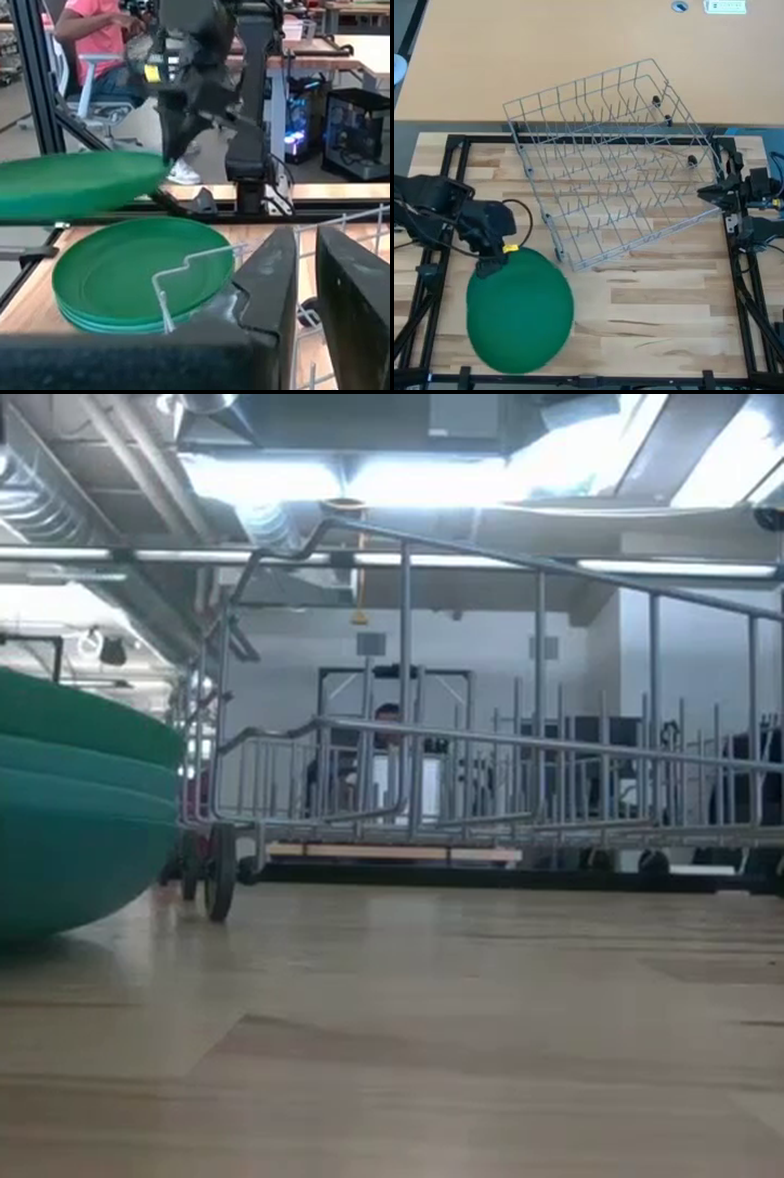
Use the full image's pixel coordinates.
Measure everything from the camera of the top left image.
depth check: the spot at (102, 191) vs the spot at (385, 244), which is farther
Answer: The spot at (385, 244) lies farther out.
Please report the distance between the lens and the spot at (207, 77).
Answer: It's 51.3 centimetres away.
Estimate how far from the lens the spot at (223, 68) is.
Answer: 52.6 centimetres.
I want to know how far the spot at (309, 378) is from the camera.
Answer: 49.8 centimetres from the camera.
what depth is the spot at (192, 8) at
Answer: The camera is 46.8 centimetres from the spot at (192, 8).
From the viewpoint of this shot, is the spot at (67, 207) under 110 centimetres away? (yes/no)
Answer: yes
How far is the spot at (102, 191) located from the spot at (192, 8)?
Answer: They're about 22.6 centimetres apart.
